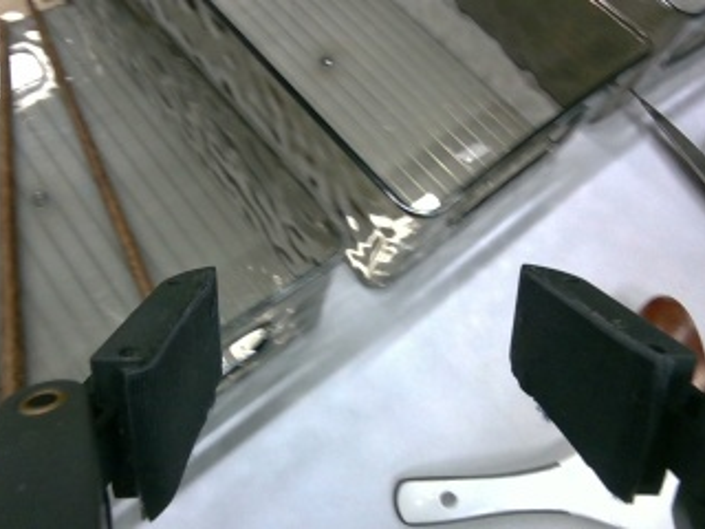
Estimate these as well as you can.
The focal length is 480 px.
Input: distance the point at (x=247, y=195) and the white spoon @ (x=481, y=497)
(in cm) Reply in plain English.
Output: A straight line from the point at (x=247, y=195) to the white spoon @ (x=481, y=497) would be 17.4 cm long.
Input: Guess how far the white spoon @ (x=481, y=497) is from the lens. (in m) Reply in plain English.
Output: Seen from the camera, the white spoon @ (x=481, y=497) lies at a depth of 0.200 m.
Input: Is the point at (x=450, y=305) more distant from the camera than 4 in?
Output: Yes.
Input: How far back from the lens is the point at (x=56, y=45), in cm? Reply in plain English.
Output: The distance between the lens and the point at (x=56, y=45) is 26.2 cm.
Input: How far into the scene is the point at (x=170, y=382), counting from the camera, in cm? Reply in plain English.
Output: The camera sees the point at (x=170, y=382) at a depth of 7.2 cm.
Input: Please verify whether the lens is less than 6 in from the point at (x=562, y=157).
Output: No.
